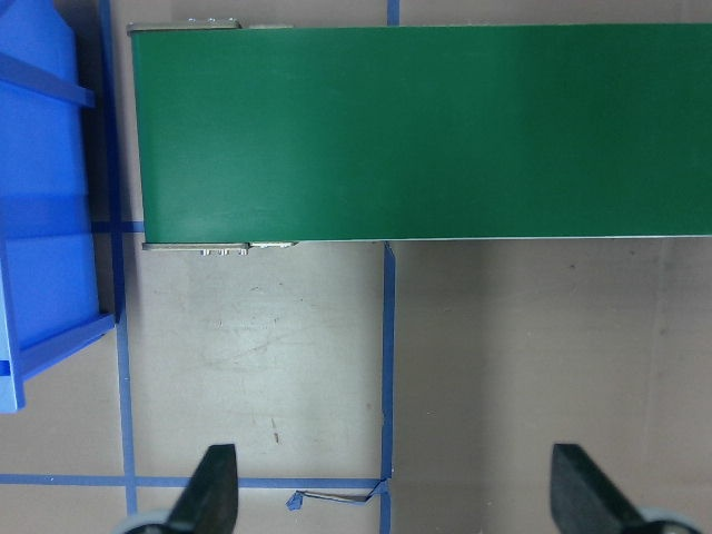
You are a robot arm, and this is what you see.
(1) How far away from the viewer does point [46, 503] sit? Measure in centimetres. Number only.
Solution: 48.9
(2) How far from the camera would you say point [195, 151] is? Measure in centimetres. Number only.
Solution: 37.6
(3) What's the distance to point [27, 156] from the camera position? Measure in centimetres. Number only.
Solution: 35.8
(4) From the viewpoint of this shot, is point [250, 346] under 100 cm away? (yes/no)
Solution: yes
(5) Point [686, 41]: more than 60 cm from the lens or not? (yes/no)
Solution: no
